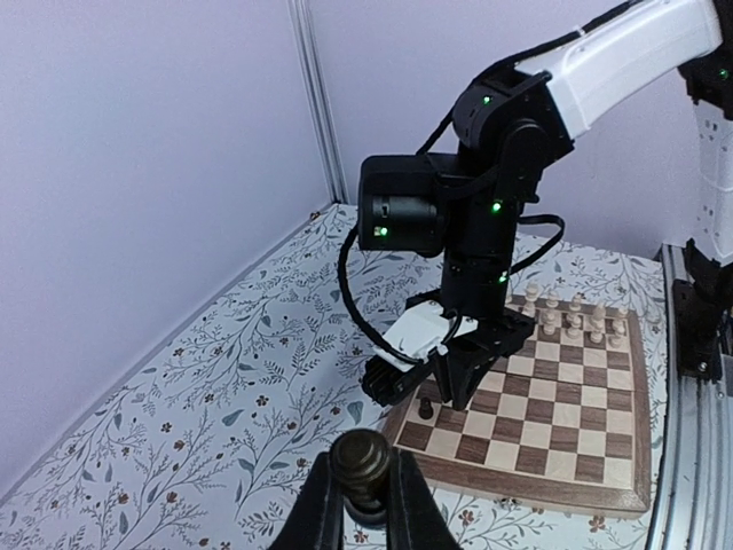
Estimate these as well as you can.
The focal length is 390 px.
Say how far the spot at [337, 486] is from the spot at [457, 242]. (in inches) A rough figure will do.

approx. 9 inches

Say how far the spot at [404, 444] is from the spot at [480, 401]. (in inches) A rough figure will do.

approx. 4 inches

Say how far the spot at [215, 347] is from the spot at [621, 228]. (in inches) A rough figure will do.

approx. 29 inches

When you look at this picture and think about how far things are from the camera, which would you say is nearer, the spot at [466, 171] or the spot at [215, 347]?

the spot at [466, 171]

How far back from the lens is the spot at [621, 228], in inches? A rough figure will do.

approx. 25 inches

